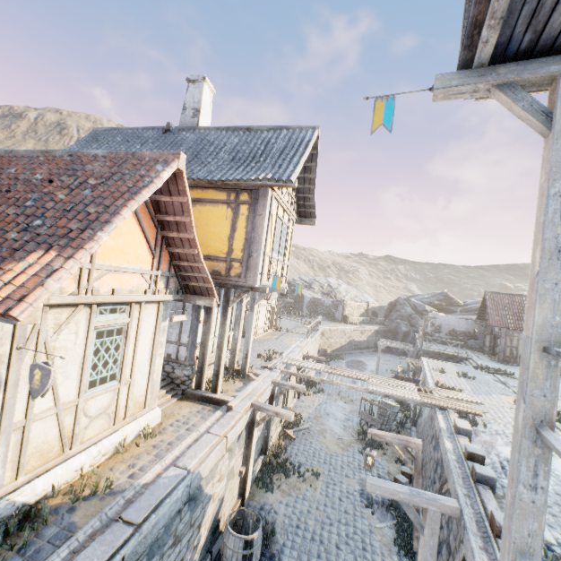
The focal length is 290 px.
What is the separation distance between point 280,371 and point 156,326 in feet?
24.3

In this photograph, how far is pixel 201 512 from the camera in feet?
22.1

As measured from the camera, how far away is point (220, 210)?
9038 mm

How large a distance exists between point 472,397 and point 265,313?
14.0 m

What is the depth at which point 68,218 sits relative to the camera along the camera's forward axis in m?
4.51

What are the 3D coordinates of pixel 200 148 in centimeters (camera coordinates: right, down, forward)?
(-293, -486, 1047)

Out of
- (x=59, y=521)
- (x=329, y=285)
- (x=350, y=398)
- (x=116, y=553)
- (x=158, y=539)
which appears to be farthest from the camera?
(x=329, y=285)

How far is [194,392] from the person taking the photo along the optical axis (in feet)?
30.9

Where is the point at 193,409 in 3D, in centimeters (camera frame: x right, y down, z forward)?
(-263, 390, 873)

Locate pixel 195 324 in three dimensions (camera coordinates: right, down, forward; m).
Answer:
(-2.84, 1.48, 9.68)

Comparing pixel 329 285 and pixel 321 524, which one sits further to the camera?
pixel 329 285

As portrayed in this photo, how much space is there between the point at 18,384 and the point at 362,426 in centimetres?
1561

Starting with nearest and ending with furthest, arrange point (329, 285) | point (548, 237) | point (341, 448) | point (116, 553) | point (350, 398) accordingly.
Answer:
point (548, 237) < point (116, 553) < point (341, 448) < point (350, 398) < point (329, 285)

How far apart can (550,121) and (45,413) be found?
810 cm

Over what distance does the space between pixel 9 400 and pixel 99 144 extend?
1079 cm

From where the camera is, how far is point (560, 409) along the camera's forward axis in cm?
1347

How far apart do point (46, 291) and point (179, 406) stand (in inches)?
259

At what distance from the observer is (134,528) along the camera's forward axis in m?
4.41

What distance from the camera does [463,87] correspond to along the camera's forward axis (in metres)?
3.40

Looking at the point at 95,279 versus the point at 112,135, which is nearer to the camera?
the point at 95,279

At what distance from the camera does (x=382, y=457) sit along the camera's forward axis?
13470 mm

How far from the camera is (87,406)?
566cm

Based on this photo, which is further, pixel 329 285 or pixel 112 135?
pixel 329 285
